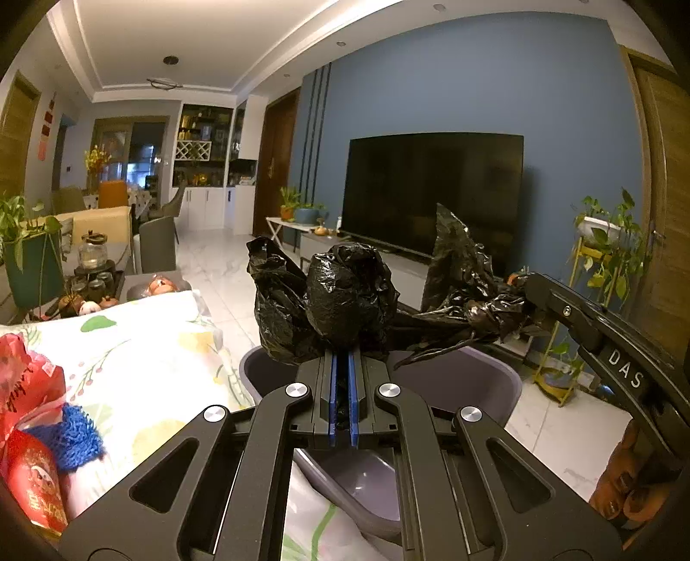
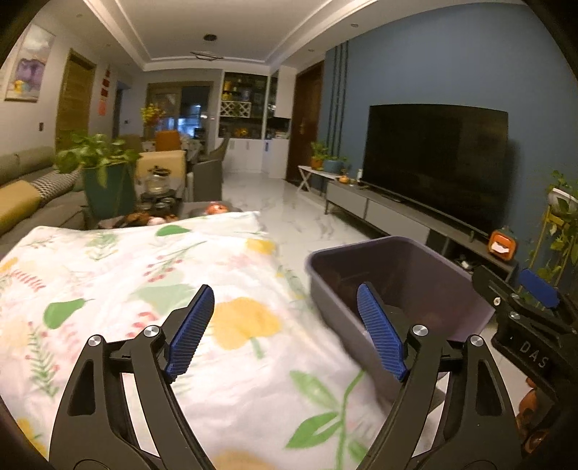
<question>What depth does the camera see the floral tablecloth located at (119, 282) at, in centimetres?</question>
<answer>24.0 centimetres</answer>
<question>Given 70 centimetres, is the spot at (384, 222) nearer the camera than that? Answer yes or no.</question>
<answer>no</answer>
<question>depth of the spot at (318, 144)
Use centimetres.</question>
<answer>278.2 centimetres</answer>
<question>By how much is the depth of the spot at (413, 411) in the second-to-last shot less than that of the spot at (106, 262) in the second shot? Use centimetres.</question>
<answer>21.0 centimetres</answer>
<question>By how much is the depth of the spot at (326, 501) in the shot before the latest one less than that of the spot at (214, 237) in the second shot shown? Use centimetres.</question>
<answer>22.8 centimetres</answer>
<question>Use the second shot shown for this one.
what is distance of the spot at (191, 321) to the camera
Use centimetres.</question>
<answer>8.1 centimetres</answer>
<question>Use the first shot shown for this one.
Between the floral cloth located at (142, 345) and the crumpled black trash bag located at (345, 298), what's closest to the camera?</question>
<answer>the crumpled black trash bag</answer>
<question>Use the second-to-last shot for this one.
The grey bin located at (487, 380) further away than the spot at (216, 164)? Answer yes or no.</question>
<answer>no</answer>
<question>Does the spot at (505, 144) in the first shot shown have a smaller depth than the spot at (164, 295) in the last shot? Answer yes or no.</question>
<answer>no</answer>
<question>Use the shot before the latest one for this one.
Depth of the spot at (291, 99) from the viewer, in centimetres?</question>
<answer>304.8 centimetres</answer>
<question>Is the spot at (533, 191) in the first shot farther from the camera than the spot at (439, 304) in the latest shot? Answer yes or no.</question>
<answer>yes</answer>
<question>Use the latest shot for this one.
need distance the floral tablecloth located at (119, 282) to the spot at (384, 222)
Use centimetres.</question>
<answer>166.6 centimetres</answer>
